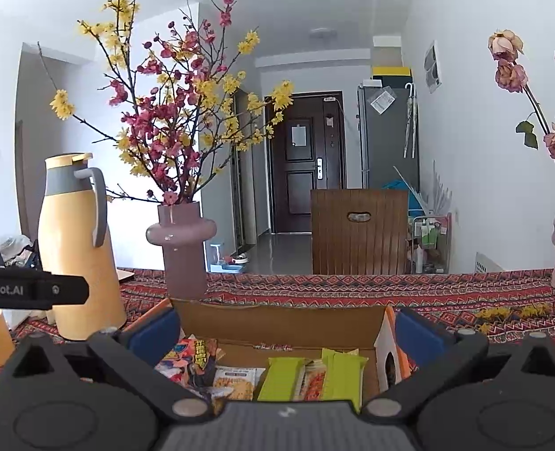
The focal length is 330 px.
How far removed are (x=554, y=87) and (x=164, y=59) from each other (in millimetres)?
1058

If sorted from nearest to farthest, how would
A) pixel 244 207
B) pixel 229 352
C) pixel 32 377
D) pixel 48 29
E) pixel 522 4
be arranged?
pixel 32 377
pixel 229 352
pixel 522 4
pixel 48 29
pixel 244 207

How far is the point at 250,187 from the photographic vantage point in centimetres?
411.0

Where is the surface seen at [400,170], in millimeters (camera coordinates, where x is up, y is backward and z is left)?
(531, -2988, -1177)

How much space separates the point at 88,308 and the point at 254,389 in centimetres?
32.0

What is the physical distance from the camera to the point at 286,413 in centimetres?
5.4

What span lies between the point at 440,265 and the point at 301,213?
121.07 inches

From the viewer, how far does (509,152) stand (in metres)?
1.060

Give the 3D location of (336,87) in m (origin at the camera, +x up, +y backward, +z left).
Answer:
(1.952, -4.320, -0.821)

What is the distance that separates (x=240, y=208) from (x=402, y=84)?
232.7 centimetres

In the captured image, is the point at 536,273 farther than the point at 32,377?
Yes

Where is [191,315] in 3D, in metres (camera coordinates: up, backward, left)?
(-0.136, -0.476, 0.131)

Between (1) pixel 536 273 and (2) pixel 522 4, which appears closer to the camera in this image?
(1) pixel 536 273

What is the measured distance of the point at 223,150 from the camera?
350.0cm

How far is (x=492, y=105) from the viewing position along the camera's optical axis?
1158 mm

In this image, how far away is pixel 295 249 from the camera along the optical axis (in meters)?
4.124

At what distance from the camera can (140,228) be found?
2.992 m

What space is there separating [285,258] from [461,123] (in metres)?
2.508

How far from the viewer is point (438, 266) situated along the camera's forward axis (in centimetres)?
208.1

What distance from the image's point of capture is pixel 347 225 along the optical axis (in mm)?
1281

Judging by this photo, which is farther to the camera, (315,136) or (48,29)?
(315,136)

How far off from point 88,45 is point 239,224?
280.9 cm

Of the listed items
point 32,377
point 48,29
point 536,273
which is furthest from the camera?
point 48,29
